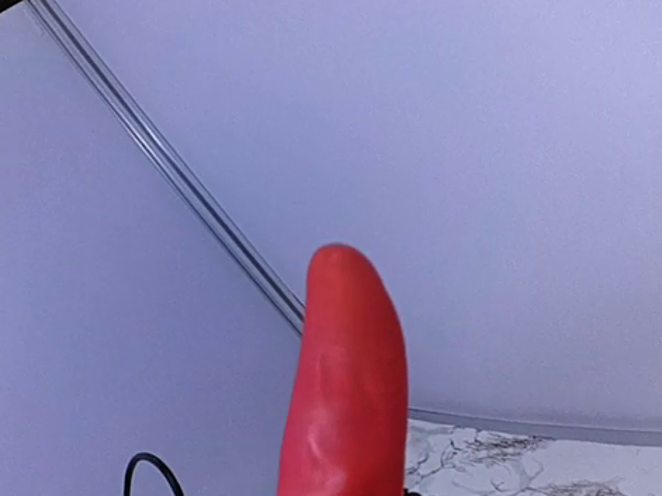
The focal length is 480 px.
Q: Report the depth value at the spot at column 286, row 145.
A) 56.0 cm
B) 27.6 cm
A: A) 56.0 cm
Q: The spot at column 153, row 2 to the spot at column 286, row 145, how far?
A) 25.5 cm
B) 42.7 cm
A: A) 25.5 cm
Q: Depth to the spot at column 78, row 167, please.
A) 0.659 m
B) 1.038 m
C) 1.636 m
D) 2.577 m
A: A) 0.659 m
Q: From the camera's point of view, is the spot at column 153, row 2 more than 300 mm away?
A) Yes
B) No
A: A) Yes
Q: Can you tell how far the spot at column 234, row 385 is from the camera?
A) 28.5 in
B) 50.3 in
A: A) 28.5 in
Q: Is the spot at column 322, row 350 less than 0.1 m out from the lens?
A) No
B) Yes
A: B) Yes
